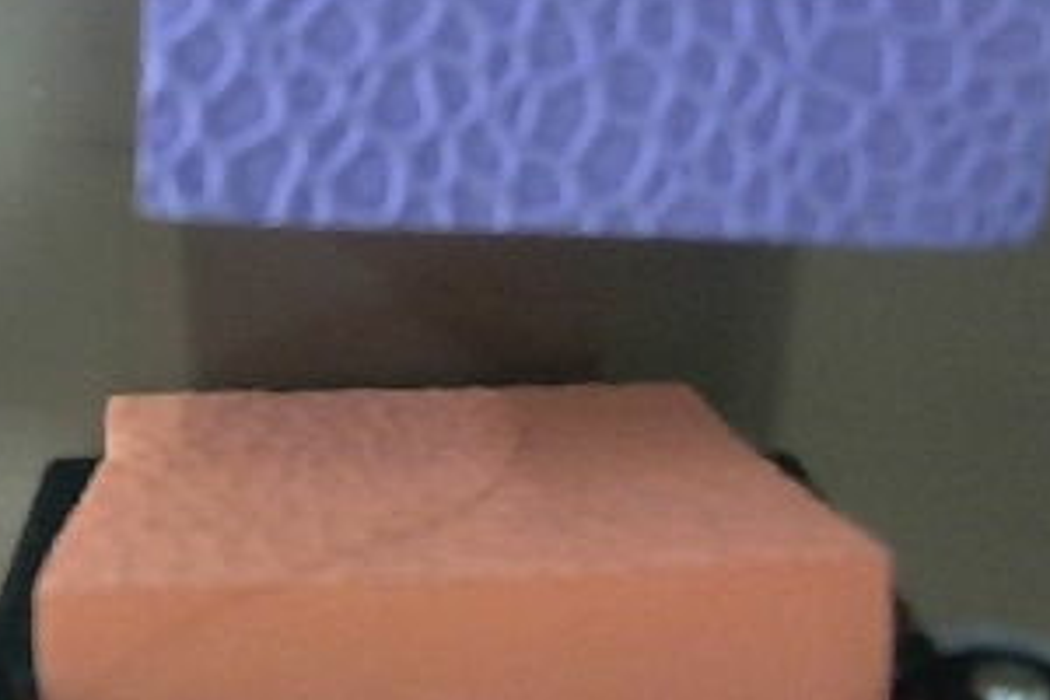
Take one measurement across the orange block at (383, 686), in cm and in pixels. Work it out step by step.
Actual size ≈ 5.9 cm
Edge pixels: (43, 686), (887, 686)
Size in the image = 887 − 43 = 844 px
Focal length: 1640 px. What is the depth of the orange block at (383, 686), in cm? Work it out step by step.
Distance = focal length × actual size / size in the image = 1640 × 5.9 / 844 = 11.5 cm
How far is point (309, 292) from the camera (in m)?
0.17
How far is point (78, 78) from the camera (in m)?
0.17
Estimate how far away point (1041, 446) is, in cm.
18.1
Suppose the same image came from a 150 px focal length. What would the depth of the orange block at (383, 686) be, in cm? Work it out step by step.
Distance = focal length × actual size / size in the image = 150 × 5.9 / 844 = 1.0 cm
